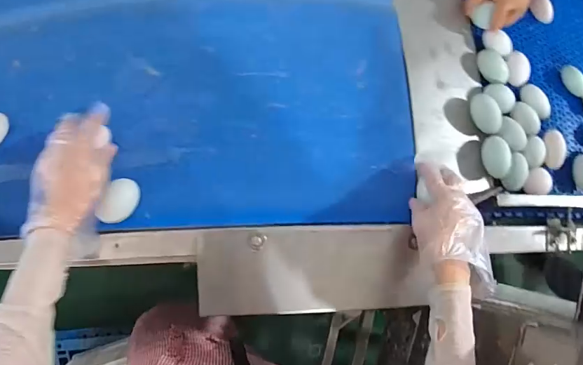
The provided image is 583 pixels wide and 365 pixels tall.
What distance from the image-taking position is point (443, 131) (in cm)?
60.6

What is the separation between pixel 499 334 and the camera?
477 millimetres

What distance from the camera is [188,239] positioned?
0.485 metres

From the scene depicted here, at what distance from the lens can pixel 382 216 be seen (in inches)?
22.03

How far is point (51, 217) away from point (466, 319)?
46.7 cm

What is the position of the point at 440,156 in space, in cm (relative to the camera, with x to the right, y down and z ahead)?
(21.3, -4.4, 59.2)

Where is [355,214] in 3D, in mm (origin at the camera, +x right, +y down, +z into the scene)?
(83, 39, 554)

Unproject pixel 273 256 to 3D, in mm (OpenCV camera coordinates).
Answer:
(-21, 85, 492)

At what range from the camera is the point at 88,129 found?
45.4 cm

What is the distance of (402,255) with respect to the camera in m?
0.533

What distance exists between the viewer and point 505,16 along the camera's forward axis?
0.602m

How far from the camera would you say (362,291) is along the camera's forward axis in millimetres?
515

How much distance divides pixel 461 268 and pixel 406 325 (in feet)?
1.028

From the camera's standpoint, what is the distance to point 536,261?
1.540 meters

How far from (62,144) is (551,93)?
780mm

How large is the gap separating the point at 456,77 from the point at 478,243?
0.280 metres
